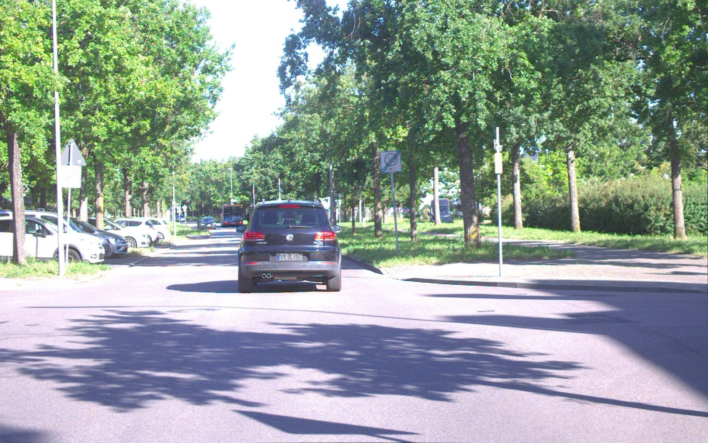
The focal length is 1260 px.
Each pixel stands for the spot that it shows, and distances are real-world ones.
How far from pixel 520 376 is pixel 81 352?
4.85m

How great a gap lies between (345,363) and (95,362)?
2.54 m

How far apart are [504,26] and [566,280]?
898cm

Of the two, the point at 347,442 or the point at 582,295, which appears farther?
the point at 582,295

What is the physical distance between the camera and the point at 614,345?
12.6m

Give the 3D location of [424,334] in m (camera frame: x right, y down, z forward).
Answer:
(0.81, 1.30, 14.06)

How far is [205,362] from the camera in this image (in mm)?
11791

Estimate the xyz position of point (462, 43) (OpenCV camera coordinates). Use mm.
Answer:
(2798, -4352, 31965)

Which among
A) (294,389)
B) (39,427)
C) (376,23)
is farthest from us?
(376,23)

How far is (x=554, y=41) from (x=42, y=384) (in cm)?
2122

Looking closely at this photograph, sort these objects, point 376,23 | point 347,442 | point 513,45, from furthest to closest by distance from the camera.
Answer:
point 376,23 > point 513,45 > point 347,442

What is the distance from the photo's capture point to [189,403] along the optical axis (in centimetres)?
949

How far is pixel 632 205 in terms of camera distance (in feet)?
174

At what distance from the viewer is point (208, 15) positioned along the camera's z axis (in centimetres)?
4919

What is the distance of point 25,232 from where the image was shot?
1430 inches

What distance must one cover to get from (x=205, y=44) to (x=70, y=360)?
37.2m

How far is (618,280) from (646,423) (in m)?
15.2

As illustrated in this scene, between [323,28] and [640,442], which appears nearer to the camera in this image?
[640,442]

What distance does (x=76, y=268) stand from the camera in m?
32.2

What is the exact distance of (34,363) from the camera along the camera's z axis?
12419 mm

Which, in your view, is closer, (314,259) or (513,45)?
(314,259)

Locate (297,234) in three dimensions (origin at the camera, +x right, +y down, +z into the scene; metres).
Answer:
(-0.91, 0.29, 21.29)

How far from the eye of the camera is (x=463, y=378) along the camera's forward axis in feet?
34.5
